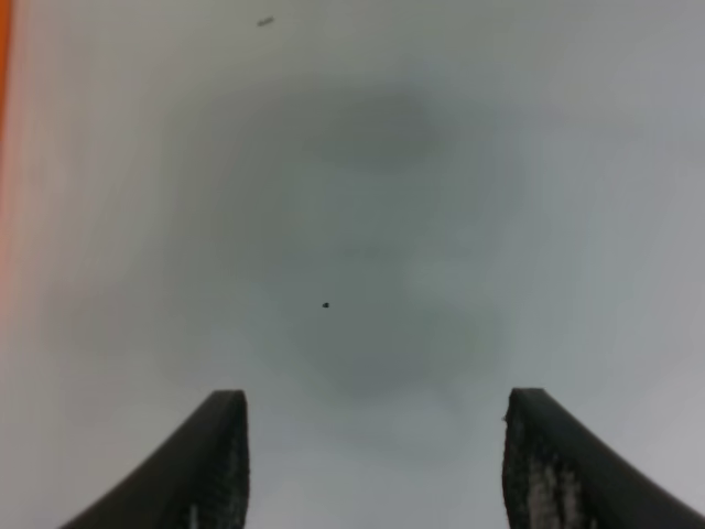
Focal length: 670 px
Query: Find out if pixel (22, 319) is farther than 500 mm from the camera
Yes or no?
Result: No.
Query: For this image, determine the depth of pixel (364, 223). Report lengths in millimeters. Leave out the unit.
Result: 270
Query: How far are pixel (474, 33) and pixel (87, 238) from each other in millimeters? Leave out the unit.
Result: 184
Query: What's the distance from my viewpoint to pixel (312, 449) in millimeters? Leave out the unit.
Result: 270
Query: Is pixel (474, 33) more than 410 mm from where the picture was taken? Yes or no?
Result: No.
Query: does pixel (335, 163) sit further than 490 mm away from the lens
Yes or no?
Result: No.
